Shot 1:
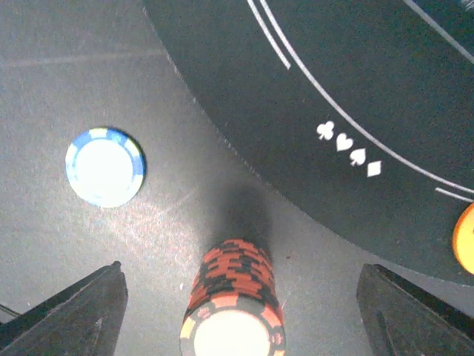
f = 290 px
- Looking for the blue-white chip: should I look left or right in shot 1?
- left
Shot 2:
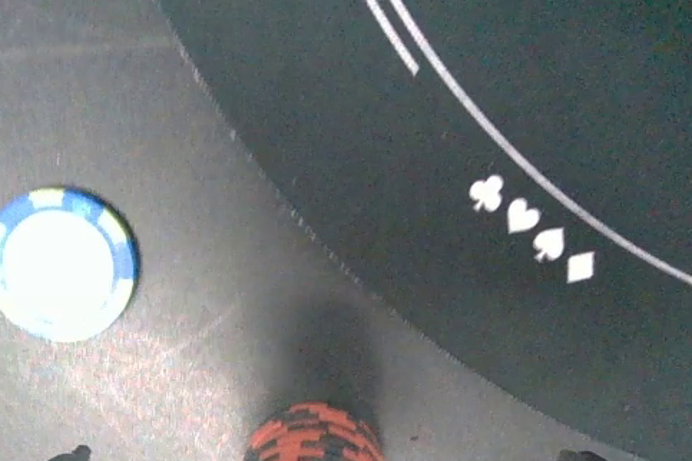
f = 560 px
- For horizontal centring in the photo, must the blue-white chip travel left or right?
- right
